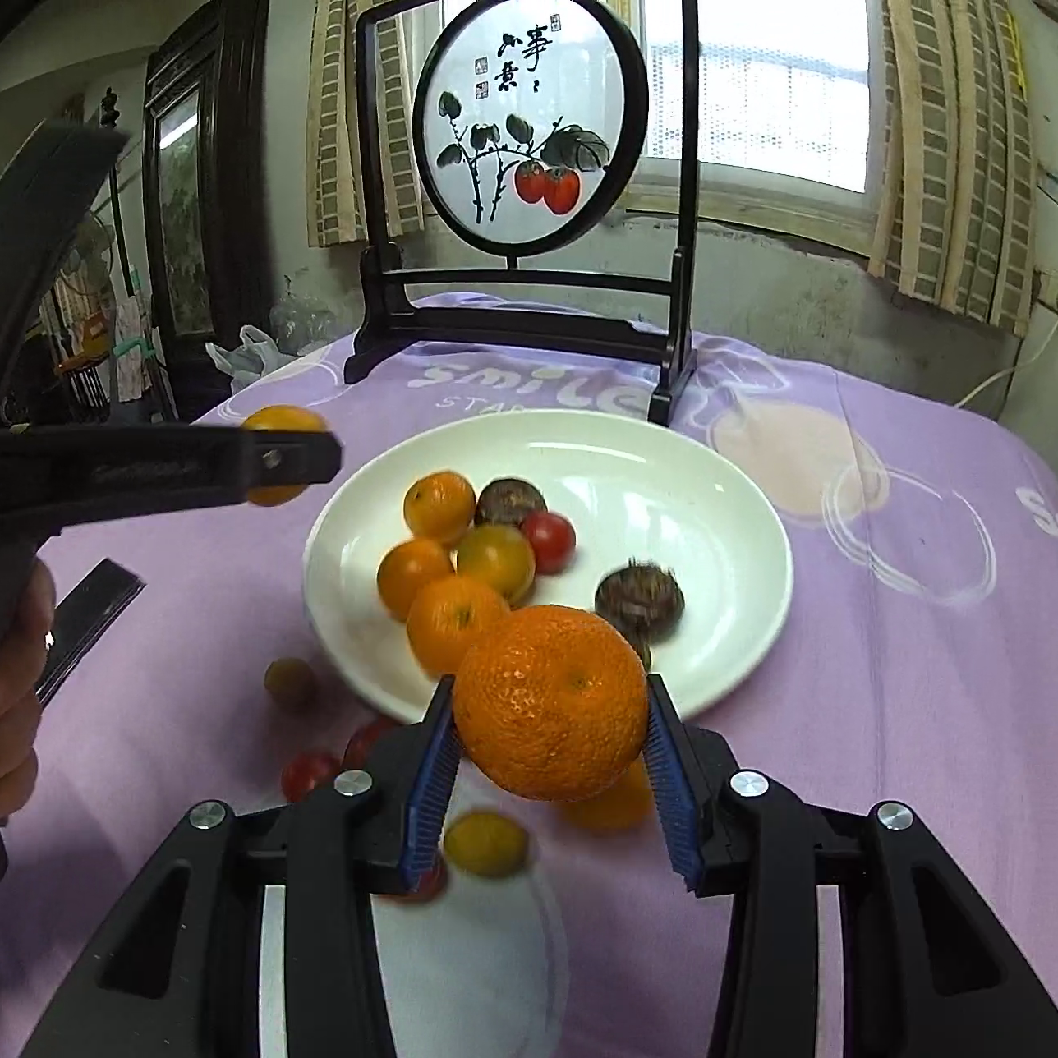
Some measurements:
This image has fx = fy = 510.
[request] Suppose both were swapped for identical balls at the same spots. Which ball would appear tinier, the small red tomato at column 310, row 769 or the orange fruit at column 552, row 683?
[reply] The small red tomato
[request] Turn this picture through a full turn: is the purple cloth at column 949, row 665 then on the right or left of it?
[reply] Right
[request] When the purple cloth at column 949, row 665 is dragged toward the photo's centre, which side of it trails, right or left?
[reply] Right
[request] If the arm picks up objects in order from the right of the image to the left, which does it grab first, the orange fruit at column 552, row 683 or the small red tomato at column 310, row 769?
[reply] The orange fruit
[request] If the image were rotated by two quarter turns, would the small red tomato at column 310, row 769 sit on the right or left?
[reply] Right
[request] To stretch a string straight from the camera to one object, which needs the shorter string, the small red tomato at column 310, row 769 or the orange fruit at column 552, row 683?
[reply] The orange fruit
